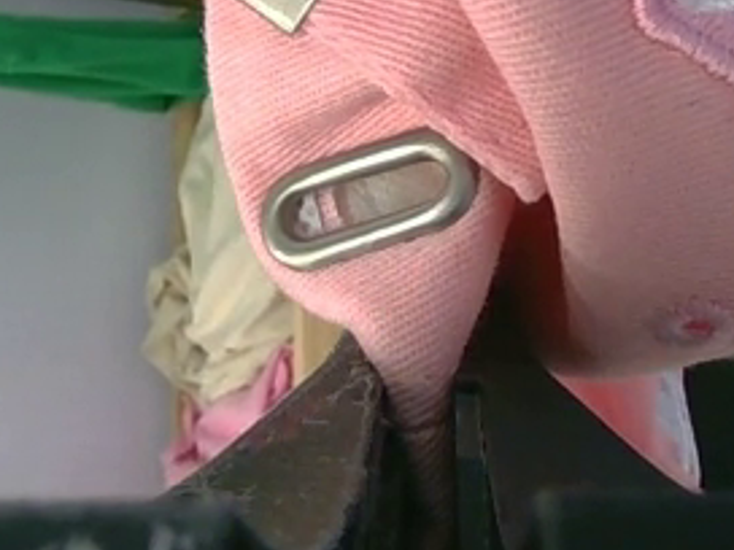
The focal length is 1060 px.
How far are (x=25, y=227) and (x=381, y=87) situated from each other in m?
0.91

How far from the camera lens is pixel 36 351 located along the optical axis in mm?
966

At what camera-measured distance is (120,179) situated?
1.01 m

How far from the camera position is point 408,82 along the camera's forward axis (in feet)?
0.32

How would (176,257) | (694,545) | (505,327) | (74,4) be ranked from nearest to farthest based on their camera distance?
1. (694,545)
2. (505,327)
3. (74,4)
4. (176,257)

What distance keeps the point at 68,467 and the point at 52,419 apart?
4.5 centimetres

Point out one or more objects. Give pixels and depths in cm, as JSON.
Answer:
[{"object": "pink hat", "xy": [689, 22], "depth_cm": 9.6}]

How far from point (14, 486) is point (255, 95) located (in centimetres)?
91.4

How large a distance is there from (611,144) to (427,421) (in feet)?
0.10

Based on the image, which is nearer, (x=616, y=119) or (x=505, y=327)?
(x=616, y=119)

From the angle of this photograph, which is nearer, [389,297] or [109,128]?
[389,297]

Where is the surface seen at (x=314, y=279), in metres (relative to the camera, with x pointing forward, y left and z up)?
(0.107, 0.005, 0.000)

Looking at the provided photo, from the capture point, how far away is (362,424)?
0.09 m

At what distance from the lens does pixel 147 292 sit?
1.02m

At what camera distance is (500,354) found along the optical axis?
0.11 meters

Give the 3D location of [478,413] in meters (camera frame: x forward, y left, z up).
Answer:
(0.095, -0.010, -0.012)

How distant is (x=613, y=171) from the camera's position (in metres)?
0.10

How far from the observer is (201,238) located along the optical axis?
0.93 m
